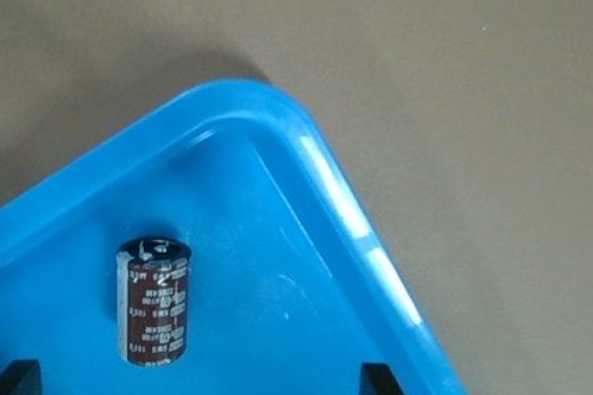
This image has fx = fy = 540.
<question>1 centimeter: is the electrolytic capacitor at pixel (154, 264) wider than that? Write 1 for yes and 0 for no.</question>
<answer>1</answer>
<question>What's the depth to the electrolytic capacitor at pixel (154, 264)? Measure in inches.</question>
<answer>Approximately 8.2 inches</answer>
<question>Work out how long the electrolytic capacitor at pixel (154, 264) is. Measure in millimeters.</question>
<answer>Approximately 52 millimeters</answer>
